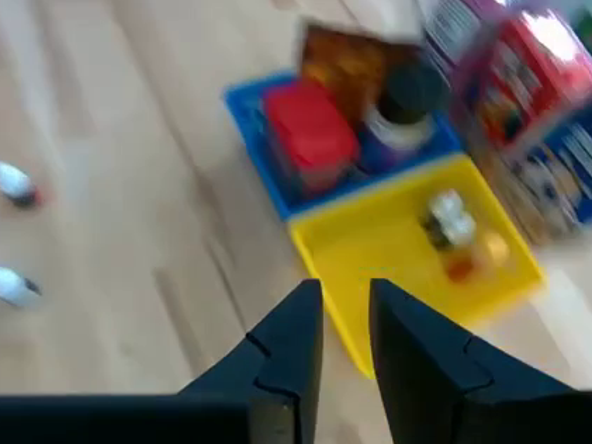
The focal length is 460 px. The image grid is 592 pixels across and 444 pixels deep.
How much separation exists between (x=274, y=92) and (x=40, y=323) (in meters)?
0.225

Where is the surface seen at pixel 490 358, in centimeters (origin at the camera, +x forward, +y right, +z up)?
(6.6, 2.9, -2.0)

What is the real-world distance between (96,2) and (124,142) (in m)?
0.158

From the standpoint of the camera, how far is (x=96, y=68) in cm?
40.5

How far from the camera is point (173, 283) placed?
33.8 centimetres

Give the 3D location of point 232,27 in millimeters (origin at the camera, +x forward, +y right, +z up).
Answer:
(442, -60, 186)

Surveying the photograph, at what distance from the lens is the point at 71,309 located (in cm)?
32.2

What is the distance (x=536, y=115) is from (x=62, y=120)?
36.5 cm

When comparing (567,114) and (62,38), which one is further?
(62,38)

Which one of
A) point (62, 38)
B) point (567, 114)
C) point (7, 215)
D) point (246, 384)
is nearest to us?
point (246, 384)

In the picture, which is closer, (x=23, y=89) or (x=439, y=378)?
(x=439, y=378)

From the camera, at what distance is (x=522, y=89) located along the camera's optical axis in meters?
0.321

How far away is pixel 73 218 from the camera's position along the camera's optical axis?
0.348m

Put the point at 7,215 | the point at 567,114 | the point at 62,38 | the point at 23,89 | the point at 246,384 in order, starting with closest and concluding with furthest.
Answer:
the point at 246,384 → the point at 567,114 → the point at 7,215 → the point at 23,89 → the point at 62,38

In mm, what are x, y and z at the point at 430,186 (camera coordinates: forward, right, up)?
(354, 105, 28)

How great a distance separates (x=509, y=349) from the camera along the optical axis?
1.141 ft

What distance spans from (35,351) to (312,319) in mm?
295

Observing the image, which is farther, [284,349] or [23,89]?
[23,89]

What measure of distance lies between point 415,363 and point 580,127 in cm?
30.7

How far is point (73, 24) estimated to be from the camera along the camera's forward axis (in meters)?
0.421

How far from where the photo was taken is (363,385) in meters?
0.325

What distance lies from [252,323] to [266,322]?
0.852 ft

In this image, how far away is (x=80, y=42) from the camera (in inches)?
16.28
